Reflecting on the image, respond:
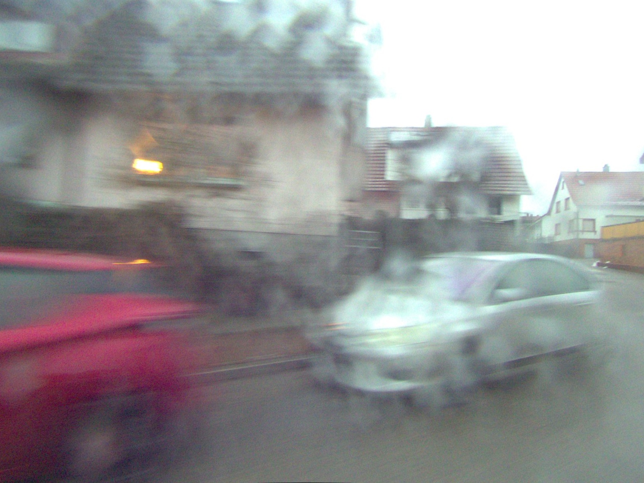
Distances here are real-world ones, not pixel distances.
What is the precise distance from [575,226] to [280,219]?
47.2m

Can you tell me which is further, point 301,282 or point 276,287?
point 301,282

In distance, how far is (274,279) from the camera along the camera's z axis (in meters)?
6.74

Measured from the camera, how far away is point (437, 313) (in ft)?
12.8

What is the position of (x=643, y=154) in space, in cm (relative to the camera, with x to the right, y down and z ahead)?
(2375, -616, 3022)

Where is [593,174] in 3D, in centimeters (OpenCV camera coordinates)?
(3164, -751, 4751)

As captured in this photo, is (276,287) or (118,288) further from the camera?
(276,287)

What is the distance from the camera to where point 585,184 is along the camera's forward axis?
4694 centimetres

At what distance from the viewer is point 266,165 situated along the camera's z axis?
312 inches

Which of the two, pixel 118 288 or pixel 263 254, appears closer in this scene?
pixel 118 288

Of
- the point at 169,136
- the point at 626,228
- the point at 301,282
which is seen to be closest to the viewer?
the point at 169,136

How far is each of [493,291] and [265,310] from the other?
3.61 meters

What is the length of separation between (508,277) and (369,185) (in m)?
19.4

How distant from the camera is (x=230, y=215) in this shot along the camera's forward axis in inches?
311

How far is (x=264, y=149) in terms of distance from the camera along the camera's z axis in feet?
25.9

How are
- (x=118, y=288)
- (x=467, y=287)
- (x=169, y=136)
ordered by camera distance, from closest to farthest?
(x=118, y=288) → (x=467, y=287) → (x=169, y=136)

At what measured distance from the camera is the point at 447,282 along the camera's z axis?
19.7ft

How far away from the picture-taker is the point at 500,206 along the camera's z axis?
22.8m

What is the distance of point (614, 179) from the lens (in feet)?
154

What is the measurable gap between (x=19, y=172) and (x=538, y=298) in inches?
374

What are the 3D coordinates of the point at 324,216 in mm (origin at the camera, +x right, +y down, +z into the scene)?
(35, -465, 7740)

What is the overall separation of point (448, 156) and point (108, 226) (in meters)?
9.59

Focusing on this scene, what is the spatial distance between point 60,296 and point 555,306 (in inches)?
194
